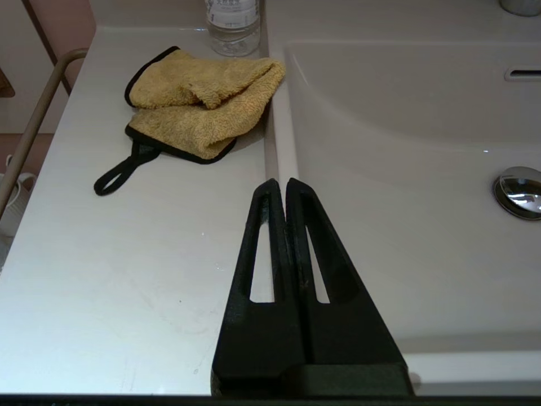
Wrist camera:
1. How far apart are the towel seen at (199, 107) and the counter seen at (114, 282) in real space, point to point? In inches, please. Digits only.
6.7
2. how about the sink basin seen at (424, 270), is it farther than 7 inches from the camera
Yes.
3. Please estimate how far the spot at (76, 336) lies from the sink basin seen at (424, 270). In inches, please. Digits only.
12.0
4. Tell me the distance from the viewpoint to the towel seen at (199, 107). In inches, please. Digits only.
13.2
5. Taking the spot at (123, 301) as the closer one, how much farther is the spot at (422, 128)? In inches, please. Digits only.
8.2
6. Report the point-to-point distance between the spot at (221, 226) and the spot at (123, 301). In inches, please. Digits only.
3.8
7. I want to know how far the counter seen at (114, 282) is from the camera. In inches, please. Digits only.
10.8
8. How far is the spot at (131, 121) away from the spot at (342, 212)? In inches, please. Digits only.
9.1
